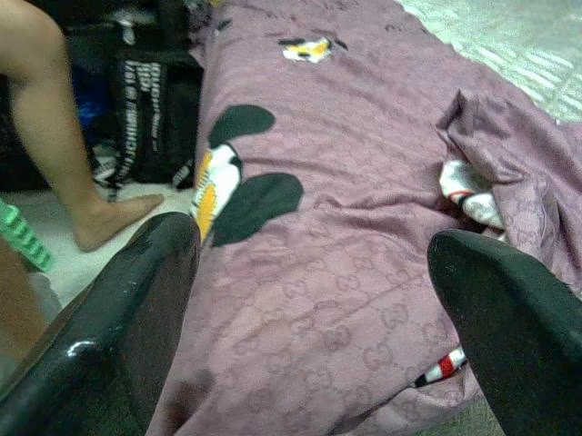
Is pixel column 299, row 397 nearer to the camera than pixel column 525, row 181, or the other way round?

Pixel column 299, row 397

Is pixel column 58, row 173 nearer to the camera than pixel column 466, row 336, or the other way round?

Pixel column 466, row 336

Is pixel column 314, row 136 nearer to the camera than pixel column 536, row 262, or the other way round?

Pixel column 536, row 262

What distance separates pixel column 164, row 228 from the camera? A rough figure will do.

9 cm

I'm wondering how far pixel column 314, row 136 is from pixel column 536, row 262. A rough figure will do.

38 cm

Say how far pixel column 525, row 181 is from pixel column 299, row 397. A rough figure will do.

20 cm

